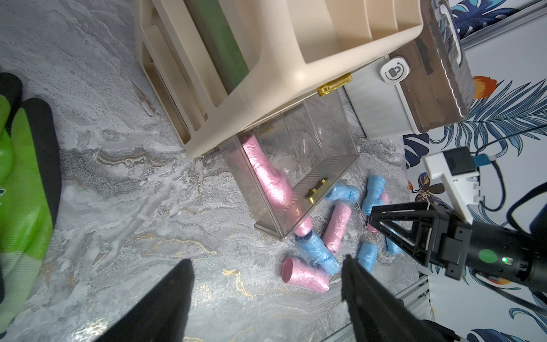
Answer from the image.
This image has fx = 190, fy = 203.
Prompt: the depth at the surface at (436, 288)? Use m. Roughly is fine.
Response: Roughly 0.67 metres.

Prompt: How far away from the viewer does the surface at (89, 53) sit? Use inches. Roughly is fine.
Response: Roughly 10 inches.

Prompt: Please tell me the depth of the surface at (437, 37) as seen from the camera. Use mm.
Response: Roughly 377 millimetres.

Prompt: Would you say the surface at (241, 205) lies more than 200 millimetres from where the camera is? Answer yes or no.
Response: Yes.

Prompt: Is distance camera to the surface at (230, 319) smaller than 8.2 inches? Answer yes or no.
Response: No.

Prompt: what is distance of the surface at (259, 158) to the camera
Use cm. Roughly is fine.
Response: Roughly 25 centimetres.

